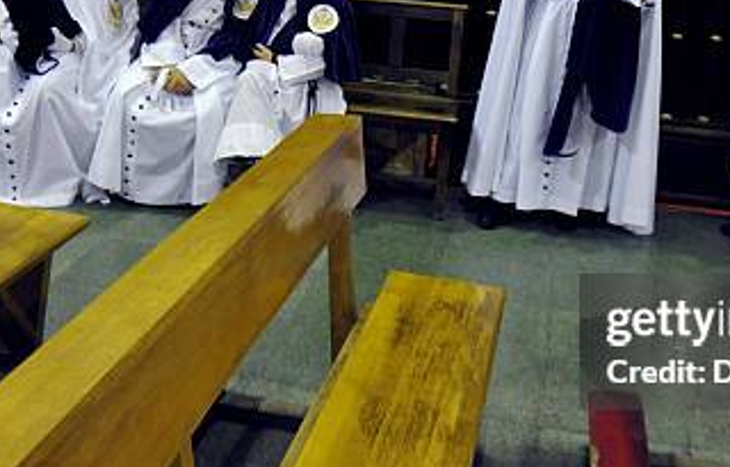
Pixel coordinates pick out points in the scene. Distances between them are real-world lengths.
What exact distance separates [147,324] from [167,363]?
9 cm

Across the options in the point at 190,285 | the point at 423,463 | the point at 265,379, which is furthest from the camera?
the point at 265,379

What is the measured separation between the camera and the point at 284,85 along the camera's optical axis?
476 cm

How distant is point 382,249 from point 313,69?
2.97ft

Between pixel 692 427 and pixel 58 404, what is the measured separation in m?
2.31

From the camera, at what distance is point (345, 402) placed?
212cm

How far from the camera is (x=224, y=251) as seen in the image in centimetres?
173

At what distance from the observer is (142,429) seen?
1.47 m

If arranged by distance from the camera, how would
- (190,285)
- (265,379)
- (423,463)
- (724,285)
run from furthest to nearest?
1. (724,285)
2. (265,379)
3. (423,463)
4. (190,285)

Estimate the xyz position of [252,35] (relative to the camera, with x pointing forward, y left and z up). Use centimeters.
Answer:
(494, 52, 92)

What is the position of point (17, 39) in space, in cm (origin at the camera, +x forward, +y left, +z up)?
(487, 155, 87)

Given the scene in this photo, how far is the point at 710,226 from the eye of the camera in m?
5.12

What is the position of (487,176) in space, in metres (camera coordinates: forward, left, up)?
(4.88, -0.57, 0.26)

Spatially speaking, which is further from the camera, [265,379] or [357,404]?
[265,379]

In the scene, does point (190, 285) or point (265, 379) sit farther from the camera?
point (265, 379)

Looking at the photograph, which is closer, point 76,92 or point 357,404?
point 357,404

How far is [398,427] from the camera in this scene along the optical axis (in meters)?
2.04

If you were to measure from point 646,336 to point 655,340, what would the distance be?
0.11 feet

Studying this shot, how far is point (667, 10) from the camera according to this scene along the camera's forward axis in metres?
5.52

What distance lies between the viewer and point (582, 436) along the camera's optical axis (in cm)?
297

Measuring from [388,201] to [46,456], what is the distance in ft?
13.1

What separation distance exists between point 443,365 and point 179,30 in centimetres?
326

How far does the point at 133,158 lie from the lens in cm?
479
